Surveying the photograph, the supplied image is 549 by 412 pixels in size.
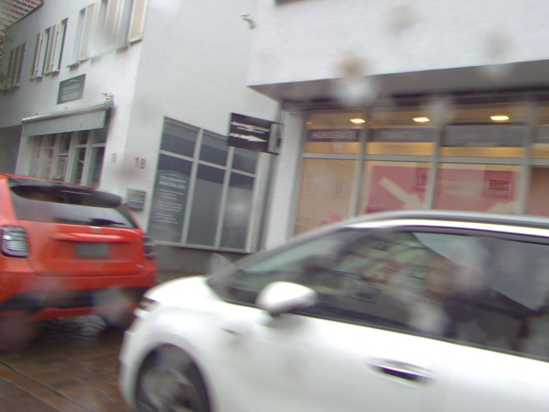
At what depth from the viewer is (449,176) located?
6595mm

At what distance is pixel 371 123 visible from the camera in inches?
260

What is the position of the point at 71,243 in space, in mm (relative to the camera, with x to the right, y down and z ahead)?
(-1826, 340, 4530)

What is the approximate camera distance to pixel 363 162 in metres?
6.55

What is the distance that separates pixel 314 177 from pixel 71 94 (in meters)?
7.97

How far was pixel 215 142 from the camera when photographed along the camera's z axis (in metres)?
12.0

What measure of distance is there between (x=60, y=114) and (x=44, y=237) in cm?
895

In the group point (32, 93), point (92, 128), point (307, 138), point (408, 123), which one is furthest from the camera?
point (32, 93)

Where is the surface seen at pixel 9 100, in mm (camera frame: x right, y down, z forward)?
(-8821, -3414, 17278)

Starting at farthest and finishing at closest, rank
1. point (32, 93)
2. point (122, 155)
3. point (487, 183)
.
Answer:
point (32, 93) → point (122, 155) → point (487, 183)

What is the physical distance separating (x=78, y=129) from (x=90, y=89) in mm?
1040

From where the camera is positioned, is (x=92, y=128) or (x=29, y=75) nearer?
(x=92, y=128)

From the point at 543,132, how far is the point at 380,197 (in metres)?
2.80

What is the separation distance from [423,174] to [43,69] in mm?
12858

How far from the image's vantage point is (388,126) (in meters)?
7.45

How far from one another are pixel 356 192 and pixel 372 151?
4.41ft

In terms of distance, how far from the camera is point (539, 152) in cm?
579

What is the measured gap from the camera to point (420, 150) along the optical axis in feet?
23.0

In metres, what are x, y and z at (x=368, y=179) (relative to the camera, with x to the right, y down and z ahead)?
(1.59, -0.43, 7.55)

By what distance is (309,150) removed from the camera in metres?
7.59

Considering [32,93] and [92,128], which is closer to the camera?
[92,128]

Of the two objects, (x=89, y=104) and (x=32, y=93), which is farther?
(x=32, y=93)

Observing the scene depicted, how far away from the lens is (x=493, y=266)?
1840 millimetres
